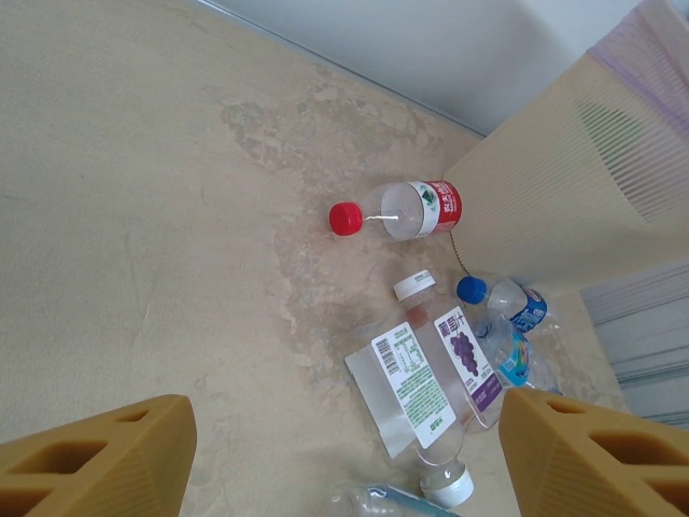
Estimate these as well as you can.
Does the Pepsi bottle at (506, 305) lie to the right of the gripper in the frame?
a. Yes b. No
a. Yes
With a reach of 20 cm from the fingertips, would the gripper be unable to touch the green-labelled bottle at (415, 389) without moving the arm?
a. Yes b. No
a. Yes
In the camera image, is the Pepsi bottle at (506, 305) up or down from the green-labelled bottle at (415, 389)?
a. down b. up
b. up
